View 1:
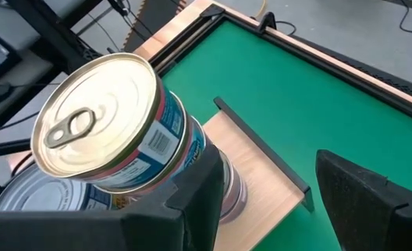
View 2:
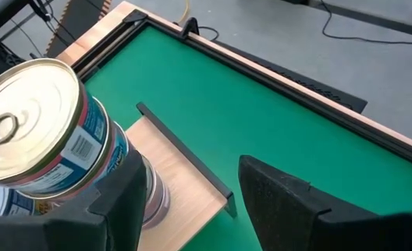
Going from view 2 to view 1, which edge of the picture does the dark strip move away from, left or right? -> left
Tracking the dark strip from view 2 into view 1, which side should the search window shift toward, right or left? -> right
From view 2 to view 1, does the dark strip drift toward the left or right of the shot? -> right
